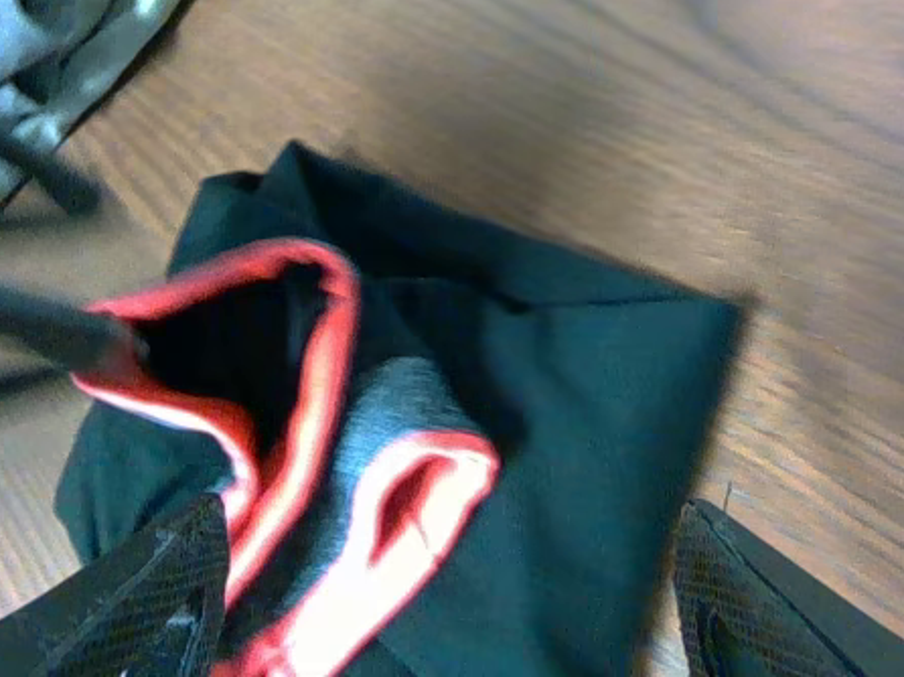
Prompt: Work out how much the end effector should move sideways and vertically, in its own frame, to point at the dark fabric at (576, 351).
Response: The in-plane displacement from the gripper axis to the dark fabric at (576, 351) amounts to 4 cm to the right and 4 cm down.

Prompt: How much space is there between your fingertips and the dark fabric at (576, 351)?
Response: The separation between the fingertips and the dark fabric at (576, 351) measures 15 cm.

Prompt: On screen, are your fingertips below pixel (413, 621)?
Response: No.

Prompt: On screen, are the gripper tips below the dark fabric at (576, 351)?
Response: Yes.

